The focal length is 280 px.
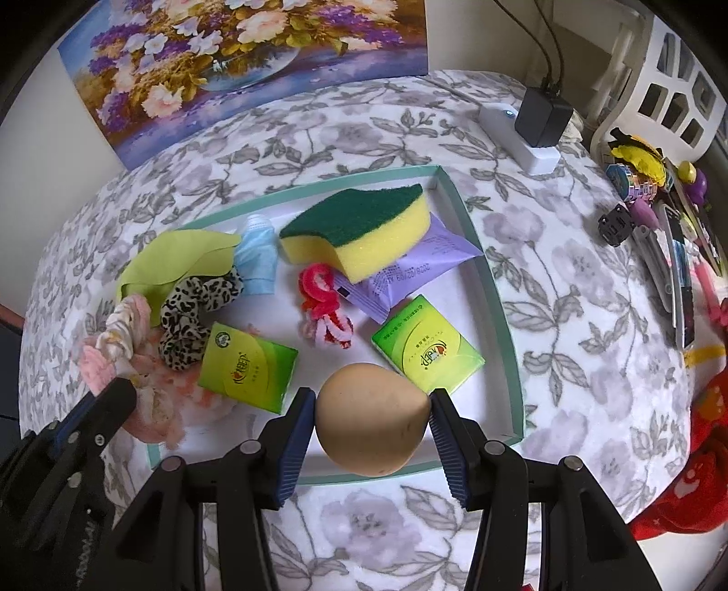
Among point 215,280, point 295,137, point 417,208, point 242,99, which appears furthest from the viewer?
point 242,99

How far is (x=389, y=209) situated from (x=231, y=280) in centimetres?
12.7

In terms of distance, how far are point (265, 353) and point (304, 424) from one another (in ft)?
0.297

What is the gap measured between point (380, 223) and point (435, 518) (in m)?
0.200

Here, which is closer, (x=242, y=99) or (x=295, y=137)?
(x=295, y=137)

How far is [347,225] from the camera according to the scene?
151 mm

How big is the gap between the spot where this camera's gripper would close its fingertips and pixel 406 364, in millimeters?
49

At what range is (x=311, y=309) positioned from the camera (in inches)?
7.42

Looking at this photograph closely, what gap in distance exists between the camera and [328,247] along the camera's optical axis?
159mm

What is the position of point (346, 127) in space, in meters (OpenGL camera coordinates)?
(-0.027, 0.236, -0.282)

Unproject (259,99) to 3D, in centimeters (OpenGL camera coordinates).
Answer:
(-17.6, 35.7, -32.0)

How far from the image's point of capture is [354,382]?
11.1 centimetres

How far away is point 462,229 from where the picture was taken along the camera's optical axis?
0.681ft

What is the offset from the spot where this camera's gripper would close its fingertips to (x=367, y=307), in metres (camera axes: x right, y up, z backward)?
(-0.002, 0.045, -0.048)

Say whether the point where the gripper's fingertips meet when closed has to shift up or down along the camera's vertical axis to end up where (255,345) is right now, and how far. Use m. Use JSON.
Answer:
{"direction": "up", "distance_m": 0.020}

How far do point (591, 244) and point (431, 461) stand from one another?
0.854ft

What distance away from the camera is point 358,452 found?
0.103m

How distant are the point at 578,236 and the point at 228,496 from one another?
327 mm

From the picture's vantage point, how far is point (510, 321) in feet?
0.654

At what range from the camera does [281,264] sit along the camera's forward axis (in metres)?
0.226

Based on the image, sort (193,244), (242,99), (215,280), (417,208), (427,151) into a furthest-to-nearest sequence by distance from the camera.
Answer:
(242,99) → (427,151) → (193,244) → (215,280) → (417,208)

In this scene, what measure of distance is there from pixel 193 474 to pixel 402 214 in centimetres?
15.4

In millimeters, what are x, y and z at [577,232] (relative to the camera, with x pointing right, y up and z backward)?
(215, 91, -219)

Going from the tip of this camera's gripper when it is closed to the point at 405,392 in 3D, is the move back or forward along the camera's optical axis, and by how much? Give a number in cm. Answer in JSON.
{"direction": "back", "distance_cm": 2.1}

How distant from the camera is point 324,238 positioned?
15.7 cm

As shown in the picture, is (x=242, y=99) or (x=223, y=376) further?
(x=242, y=99)

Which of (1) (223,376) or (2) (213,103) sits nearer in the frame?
(1) (223,376)
